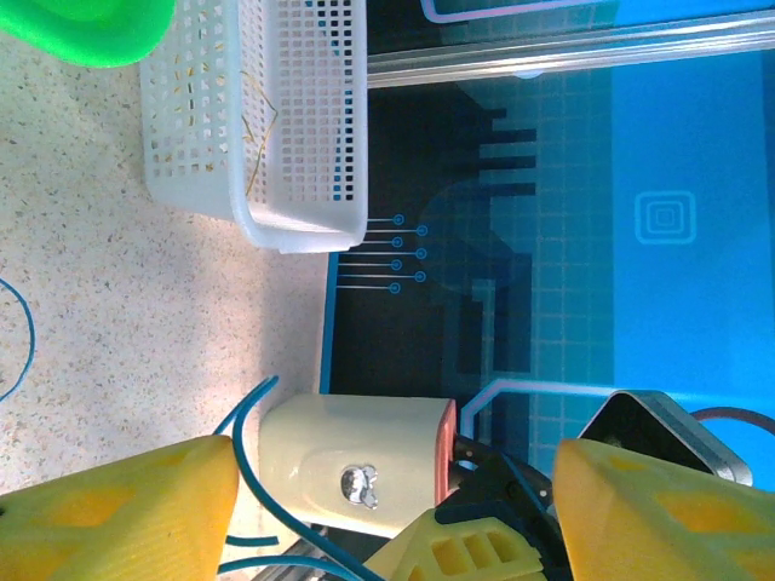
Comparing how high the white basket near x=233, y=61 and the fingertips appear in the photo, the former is higher.
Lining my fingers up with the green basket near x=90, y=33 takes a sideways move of 5.1 in left.
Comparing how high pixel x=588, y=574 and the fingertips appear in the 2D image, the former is lower.
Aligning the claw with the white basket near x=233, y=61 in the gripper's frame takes 3.8 in left and 2.7 in up.
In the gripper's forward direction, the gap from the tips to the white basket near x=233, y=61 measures 9.4 in.
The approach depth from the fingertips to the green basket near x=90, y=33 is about 6.2 in.
